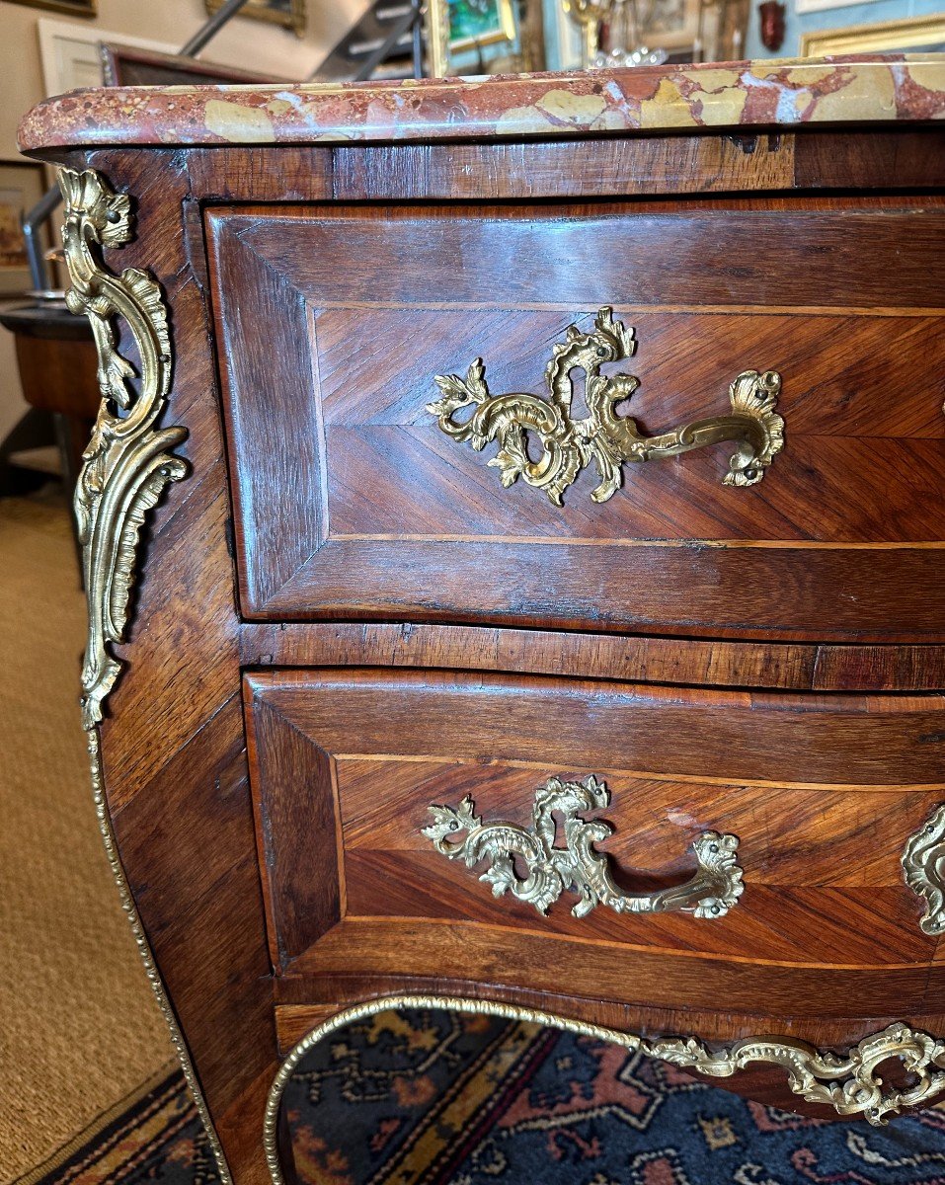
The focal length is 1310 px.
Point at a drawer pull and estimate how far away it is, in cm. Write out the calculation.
Location: (600, 420)
Opposite edges: (427, 409), (782, 427)
Apparent size = sqrt((782 - 427)^2 + (427 - 409)^2) = 355 px
True size: about 19.0 cm
Distance from the camera = focal length * true size / apparent size = 1310 * 19.0 / 355 = 70.1 cm
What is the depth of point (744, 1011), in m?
0.82
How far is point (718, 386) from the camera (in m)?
0.69
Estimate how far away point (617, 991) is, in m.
0.82
